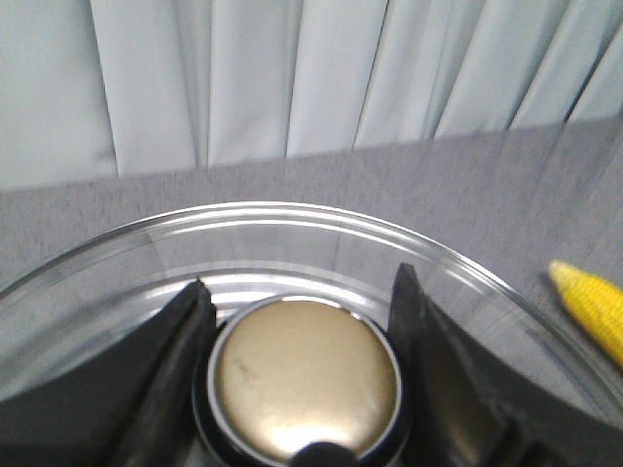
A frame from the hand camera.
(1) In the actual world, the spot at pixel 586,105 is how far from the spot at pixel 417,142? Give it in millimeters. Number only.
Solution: 302
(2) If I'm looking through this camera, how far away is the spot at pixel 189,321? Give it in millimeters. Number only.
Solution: 101
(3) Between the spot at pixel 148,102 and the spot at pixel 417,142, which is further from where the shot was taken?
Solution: spot at pixel 417,142
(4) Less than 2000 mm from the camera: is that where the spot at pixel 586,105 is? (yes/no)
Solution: yes
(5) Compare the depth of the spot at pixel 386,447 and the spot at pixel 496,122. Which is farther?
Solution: spot at pixel 496,122
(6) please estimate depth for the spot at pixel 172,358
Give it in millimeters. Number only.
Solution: 89
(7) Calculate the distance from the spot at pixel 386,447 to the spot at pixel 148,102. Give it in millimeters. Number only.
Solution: 434
